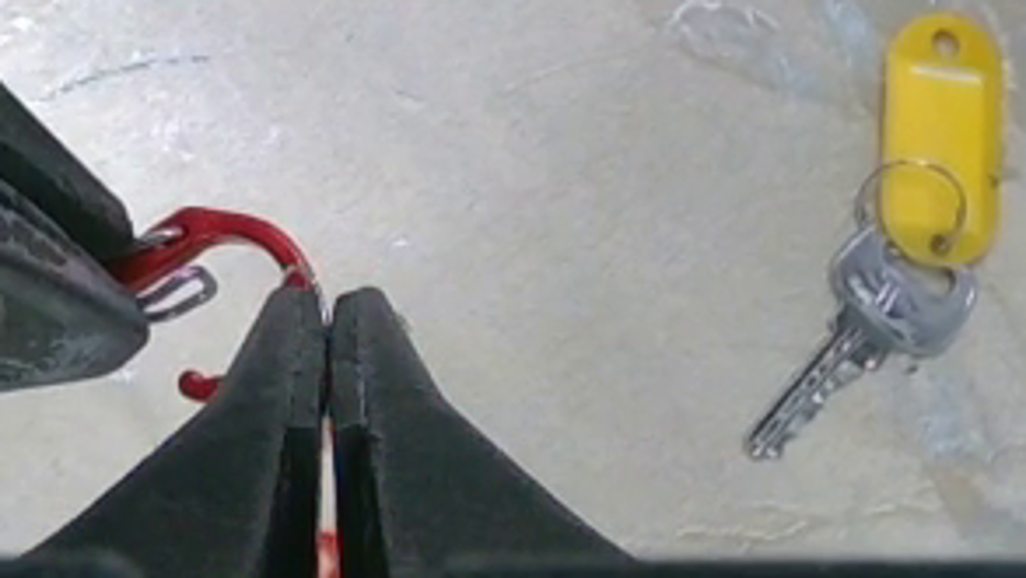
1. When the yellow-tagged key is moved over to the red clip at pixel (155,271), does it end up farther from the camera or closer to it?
Closer.
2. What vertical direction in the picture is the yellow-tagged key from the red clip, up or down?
Up.
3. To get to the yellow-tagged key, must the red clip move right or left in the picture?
Right.
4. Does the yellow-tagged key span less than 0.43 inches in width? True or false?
False.
